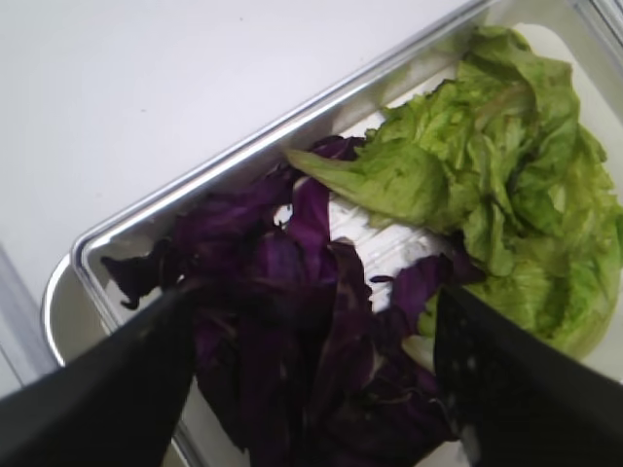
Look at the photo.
**Question:** Is the purple cabbage seen at (292, 321) left or right of the gripper, and by how much, in millimeters?
**Answer:** 7 to the left

**Question:** What's the depth of the purple cabbage seen at (292, 321) in this frame, in millimeters? Number only.
**Answer:** 159

